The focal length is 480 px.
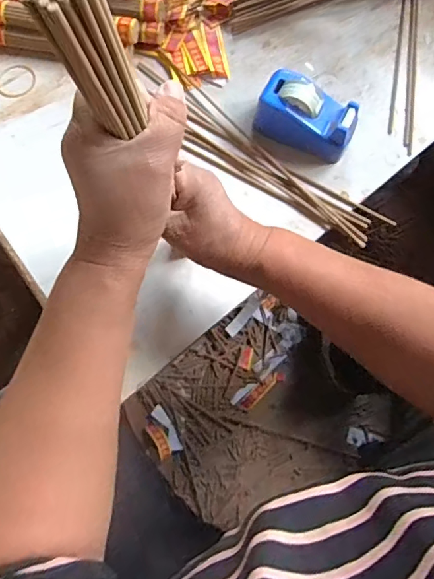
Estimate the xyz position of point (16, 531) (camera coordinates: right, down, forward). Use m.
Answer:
(-0.098, 0.113, 0.264)

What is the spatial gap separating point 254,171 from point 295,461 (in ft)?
1.755

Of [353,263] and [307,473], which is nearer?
[353,263]

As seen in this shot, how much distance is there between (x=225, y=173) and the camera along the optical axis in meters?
0.475

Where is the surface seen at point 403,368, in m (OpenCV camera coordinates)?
(0.124, 0.048, 0.336)

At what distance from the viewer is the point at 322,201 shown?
46.5cm

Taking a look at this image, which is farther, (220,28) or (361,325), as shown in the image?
(220,28)

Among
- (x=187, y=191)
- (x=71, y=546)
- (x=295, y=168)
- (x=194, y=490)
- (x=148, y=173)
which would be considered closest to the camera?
(x=148, y=173)

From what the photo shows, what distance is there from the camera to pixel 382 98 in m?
0.500

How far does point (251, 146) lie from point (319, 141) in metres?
0.070

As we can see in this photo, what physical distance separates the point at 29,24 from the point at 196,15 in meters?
0.194

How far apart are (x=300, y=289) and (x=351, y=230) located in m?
0.143

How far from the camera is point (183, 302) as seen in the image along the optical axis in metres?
0.450

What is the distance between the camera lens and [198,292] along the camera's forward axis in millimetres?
445

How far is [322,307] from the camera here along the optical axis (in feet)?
1.136

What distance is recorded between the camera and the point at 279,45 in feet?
1.693

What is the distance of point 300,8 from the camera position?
0.523 m

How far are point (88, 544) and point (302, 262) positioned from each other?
0.693ft

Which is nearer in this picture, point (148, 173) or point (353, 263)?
point (148, 173)

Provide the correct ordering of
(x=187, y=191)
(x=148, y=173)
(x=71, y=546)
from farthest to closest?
(x=187, y=191) > (x=71, y=546) > (x=148, y=173)

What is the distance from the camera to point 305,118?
1.482ft

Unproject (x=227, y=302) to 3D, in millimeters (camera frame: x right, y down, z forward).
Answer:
(10, 8, 442)

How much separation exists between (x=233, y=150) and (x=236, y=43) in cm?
15.1
